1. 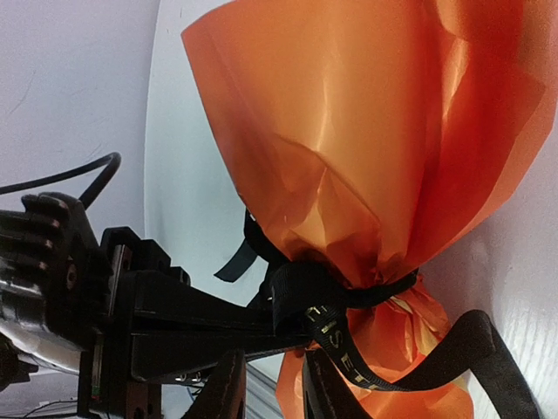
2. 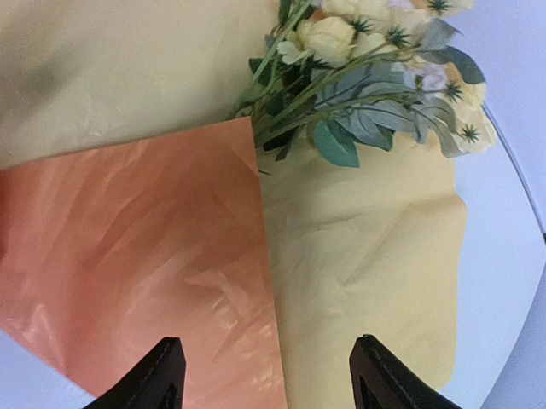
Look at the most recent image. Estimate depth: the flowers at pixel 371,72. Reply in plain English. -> The camera is 18.3 cm from the flowers at pixel 371,72.
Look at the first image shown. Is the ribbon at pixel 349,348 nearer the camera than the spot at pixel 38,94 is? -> yes
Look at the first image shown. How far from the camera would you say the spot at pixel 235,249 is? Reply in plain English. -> Maybe 31.6 cm.
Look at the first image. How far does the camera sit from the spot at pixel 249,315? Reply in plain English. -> About 12.8 cm.
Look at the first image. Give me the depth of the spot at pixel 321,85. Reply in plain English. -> Close to 8.8 cm.
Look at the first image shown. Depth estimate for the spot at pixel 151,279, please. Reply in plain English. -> 12.5 cm.
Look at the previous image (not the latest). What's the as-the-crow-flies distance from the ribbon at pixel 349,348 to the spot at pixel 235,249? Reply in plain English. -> Roughly 21.8 cm.
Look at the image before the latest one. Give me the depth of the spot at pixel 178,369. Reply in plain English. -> It's about 10.8 cm away.
